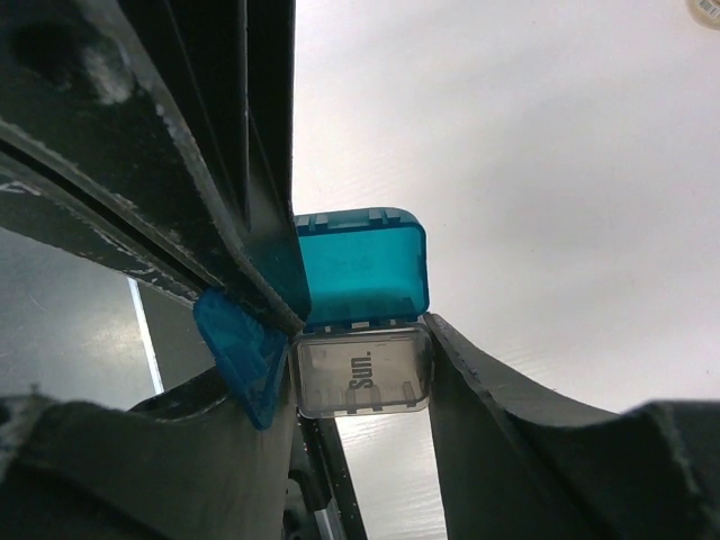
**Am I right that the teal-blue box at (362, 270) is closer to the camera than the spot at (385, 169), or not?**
yes

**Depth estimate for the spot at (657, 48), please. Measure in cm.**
approx. 30.2 cm

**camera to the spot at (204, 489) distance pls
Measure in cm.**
approx. 6.3 cm

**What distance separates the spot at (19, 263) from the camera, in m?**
approx. 0.431 m

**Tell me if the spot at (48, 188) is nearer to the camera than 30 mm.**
no

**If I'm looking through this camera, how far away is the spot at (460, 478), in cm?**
approx. 9.2 cm

